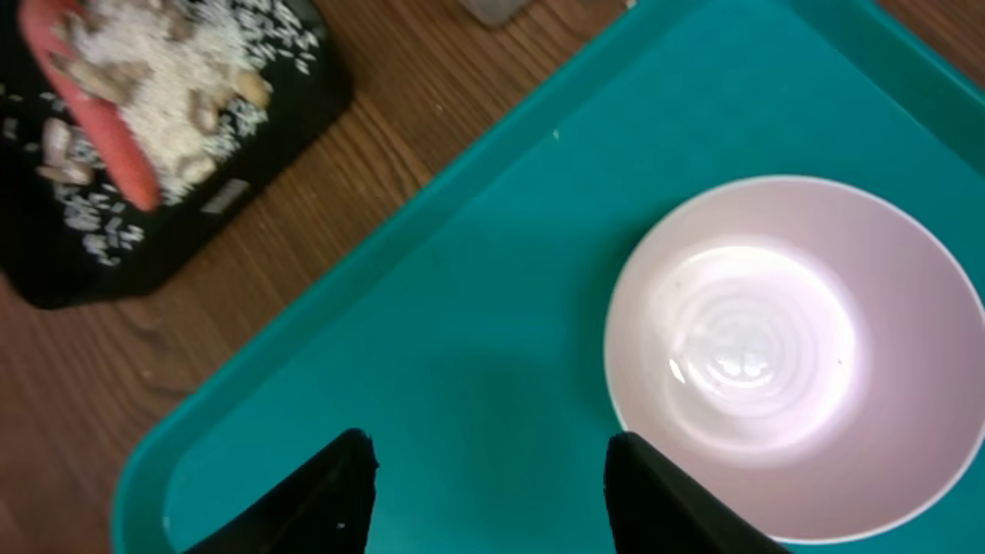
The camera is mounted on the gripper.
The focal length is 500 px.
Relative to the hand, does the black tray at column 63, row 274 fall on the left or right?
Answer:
Going by the photo, left.
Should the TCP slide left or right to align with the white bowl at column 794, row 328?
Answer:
Right, as far as I can tell.
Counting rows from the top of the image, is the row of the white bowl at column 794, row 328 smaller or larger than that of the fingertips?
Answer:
The row number is smaller for the white bowl at column 794, row 328.
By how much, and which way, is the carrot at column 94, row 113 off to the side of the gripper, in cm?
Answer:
For the carrot at column 94, row 113: 20 cm left.
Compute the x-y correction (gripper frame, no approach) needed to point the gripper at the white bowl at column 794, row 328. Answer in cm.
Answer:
You'd move 13 cm right and 4 cm down.
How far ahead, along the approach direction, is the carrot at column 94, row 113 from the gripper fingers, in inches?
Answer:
8 in along the approach axis.
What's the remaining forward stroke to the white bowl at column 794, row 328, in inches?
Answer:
4 in ahead.
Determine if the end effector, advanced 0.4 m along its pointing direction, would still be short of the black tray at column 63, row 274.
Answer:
no
